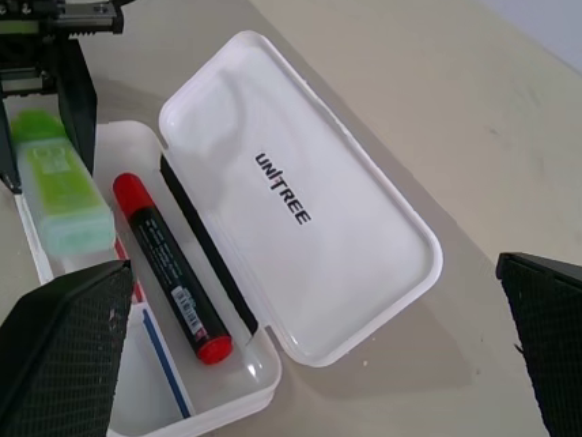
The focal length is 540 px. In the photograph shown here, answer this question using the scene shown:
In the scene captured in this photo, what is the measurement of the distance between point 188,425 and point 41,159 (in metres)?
0.135

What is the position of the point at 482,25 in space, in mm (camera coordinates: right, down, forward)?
(257, -260, 733)

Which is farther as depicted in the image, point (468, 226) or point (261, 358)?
point (468, 226)

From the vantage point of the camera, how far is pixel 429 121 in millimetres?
506

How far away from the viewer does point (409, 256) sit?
0.820 ft

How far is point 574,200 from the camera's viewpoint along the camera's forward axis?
1.539 ft

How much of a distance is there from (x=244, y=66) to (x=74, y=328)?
0.283 m

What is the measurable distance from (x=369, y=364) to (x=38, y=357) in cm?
24.3

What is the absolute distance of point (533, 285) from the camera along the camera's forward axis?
90mm

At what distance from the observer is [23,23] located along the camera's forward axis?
0.235 metres

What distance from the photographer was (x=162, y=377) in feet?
0.800

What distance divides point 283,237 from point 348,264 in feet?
0.136

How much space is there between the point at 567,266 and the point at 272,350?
7.80 inches

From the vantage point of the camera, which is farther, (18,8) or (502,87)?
(502,87)

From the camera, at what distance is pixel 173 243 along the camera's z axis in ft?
0.923

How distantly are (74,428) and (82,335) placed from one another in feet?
0.041

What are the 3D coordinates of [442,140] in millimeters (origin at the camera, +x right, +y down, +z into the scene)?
(135, -69, 486)

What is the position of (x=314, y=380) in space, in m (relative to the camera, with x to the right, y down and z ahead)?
(0.012, 0.081, 0.269)

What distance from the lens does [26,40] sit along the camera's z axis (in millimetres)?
247

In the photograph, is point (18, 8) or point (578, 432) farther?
point (18, 8)

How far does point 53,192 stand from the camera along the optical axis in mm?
228

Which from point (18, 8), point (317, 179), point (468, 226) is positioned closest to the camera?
point (18, 8)

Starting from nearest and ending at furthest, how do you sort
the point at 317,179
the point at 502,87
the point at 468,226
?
the point at 317,179 → the point at 468,226 → the point at 502,87
